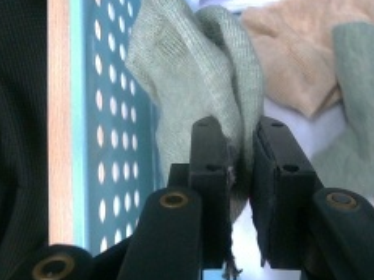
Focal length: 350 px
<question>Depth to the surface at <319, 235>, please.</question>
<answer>68 millimeters</answer>
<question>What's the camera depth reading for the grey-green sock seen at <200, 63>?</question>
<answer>111 millimeters</answer>
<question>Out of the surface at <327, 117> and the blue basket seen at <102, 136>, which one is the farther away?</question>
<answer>the surface at <327, 117></answer>
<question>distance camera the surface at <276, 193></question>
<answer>78 millimeters</answer>
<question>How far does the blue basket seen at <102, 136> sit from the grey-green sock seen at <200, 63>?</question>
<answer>59 millimeters</answer>
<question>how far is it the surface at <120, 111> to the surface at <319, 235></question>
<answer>123 millimeters</answer>
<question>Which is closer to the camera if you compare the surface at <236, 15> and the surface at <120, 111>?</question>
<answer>the surface at <120, 111></answer>
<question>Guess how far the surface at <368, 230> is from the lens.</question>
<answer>62 millimeters</answer>
